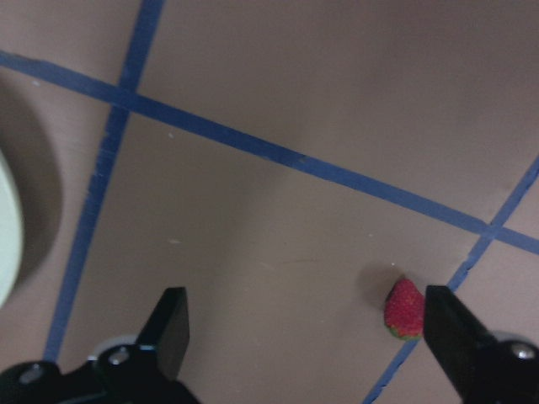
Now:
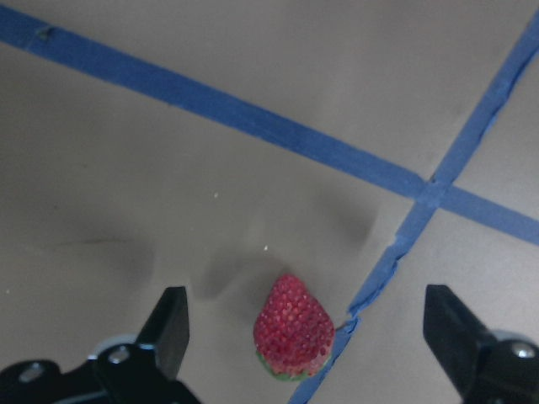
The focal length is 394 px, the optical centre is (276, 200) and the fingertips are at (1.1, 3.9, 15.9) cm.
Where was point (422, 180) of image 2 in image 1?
[485, 224]
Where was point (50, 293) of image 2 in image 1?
[269, 290]
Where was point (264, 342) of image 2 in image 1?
[395, 316]
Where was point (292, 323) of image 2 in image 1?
[412, 306]
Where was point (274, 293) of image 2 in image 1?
[398, 289]
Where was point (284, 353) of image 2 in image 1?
[408, 323]
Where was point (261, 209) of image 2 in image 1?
[393, 242]
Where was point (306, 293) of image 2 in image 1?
[416, 290]
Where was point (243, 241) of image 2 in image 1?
[381, 260]
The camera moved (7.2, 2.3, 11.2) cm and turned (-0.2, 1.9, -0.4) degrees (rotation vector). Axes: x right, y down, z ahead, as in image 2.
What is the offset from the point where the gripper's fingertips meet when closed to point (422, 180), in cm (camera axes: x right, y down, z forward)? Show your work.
Same point in image 1: (485, 224)
Lens distortion: small
With the camera's turn undone = (485, 224) rotated by (0.2, -1.9, 0.4) degrees = (468, 224)
Shift in x = 468 - 422 = 46 px
Pixels from centre = 468 - 276 = 192 px
Depth = (focal length * move right - pixels from centre * move ahead) / shift = (394 * 7.2 - 192 * 11.2) / 46 = (2836.8 - 2150.4) / 46 = 686.4 / 46 = 14.9 cm
Right of the camera = (x - centre x) * depth / focal length = (422 - 276) * 14.9 / 394 = 5.5 cm
Down from the camera = (y - centre y) * depth / focal length = (180 - 200) * 14.9 / 394 = -0.8 cm
Offset = (right, down, depth) - fingertips = (5.5, -0.8, 14.9) - (1.1, 3.9, 15.9) = (4.4, -4.7, -1.0) cm
Would closing now pinch that exact spot? no
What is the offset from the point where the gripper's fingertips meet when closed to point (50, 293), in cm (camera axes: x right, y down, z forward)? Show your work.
Same point in image 1: (269, 290)
Lens distortion: small
With the camera's turn undone = (269, 290) rotated by (0.2, -1.9, 0.4) degrees = (255, 289)
Shift in x = 255 - 50 = 205 px
Pixels from centre = 255 - 276 = -21 px
Depth = (focal length * move right - pixels from centre * move ahead) / shift = (394 * 7.2 - (-21) * 11.2) / 205 = (2836.8 - (-235.2)) / 205 = 3072 / 205 = 15.0 cm
Right of the camera = (x - centre x) * depth / focal length = (50 - 276) * 15.0 / 394 = -8.6 cm
Down from the camera = (y - centre y) * depth / focal length = (293 - 200) * 15.0 / 394 = 3.5 cm
Offset = (right, down, depth) - fingertips = (-8.6, 3.5, 15.0) - (1.1, 3.9, 15.9) = (-9.7, -0.4, -0.9) cm
Would closing now pinch that exact spot? no
